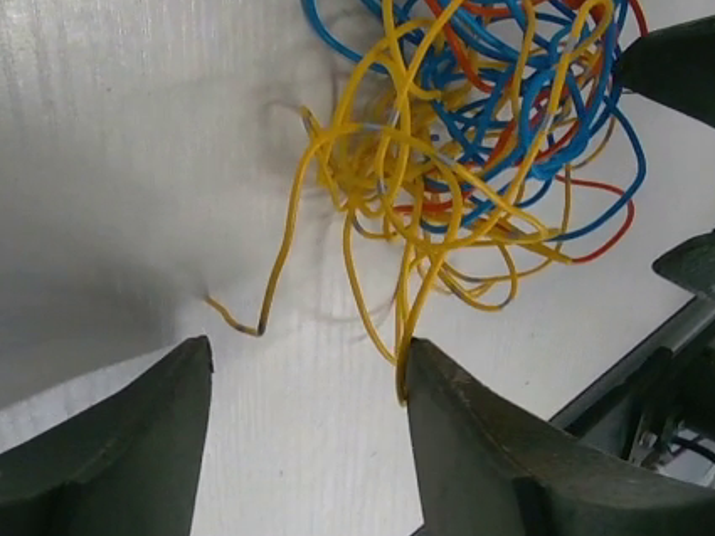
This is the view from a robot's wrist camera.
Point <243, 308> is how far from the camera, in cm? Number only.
16.0

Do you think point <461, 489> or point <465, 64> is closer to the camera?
point <461, 489>

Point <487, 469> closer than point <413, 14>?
Yes

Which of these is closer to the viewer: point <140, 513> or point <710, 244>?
point <140, 513>

